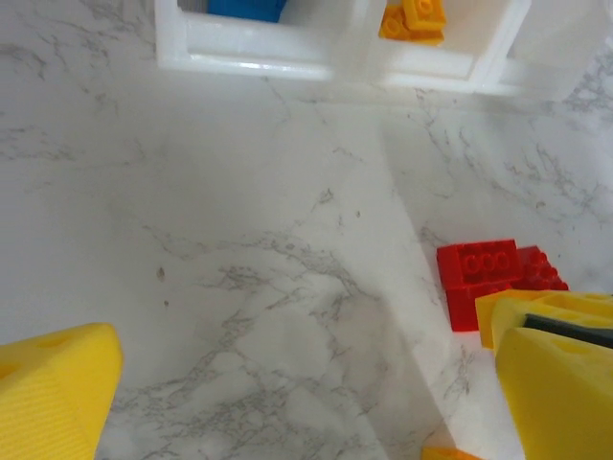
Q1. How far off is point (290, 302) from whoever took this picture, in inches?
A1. 9.1 inches

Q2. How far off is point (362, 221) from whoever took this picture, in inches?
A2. 10.4 inches

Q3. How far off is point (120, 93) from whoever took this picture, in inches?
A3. 8.5 inches

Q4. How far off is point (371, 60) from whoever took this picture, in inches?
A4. 9.7 inches

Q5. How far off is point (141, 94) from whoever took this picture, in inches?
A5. 8.7 inches

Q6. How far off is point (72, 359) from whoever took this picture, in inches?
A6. 3.1 inches

